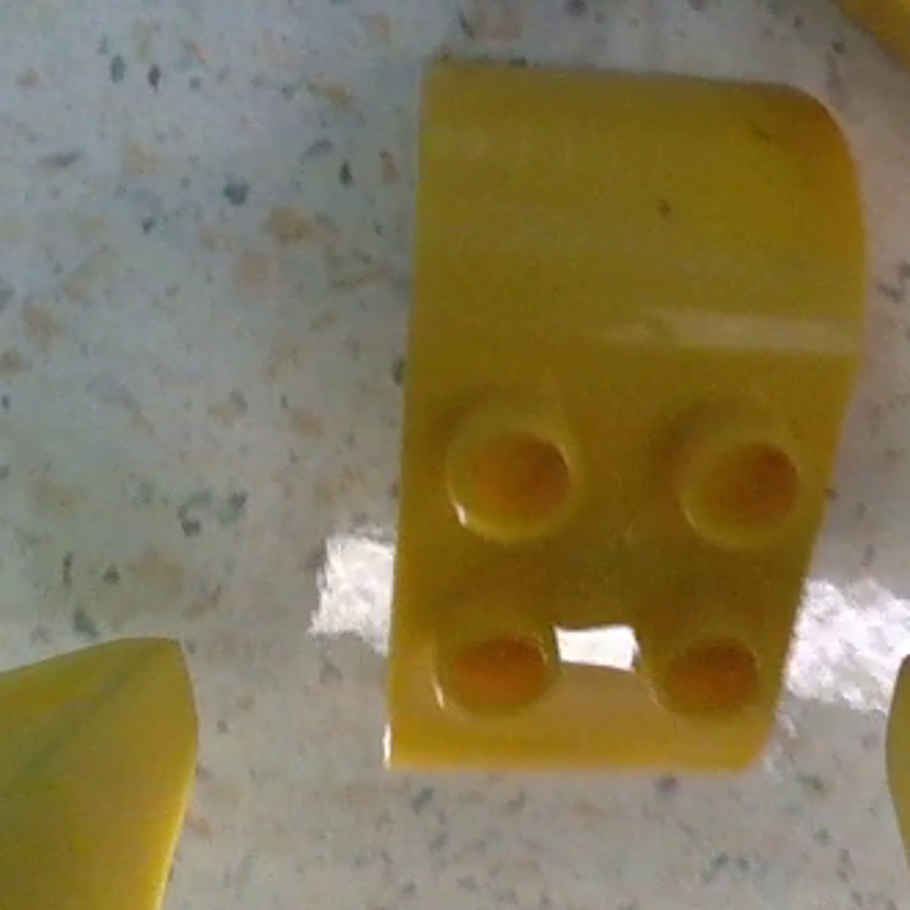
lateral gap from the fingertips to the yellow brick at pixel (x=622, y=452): 6 mm to the right
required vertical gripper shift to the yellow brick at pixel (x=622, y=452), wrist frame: 30 mm up
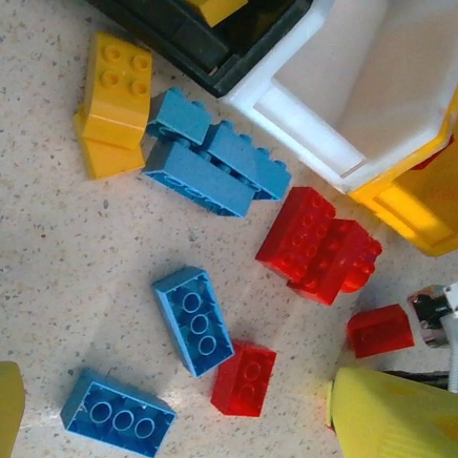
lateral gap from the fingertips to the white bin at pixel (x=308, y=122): 82 mm to the right
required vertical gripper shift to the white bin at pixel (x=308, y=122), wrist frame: 20 mm up
